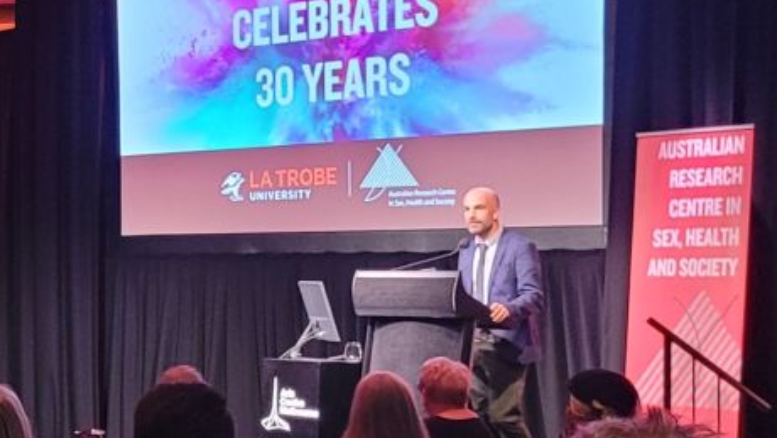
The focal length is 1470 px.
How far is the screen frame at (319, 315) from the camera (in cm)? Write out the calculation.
Edges: (309, 280), (329, 342)
Real size: about 32.6 cm
Size in the image = sqrt((329 - 309)^2 + (342 - 280)^2) = 65 px
Depth = focal length * real size / size in the image = 1470 * 32.6 / 65 = 737.3 cm
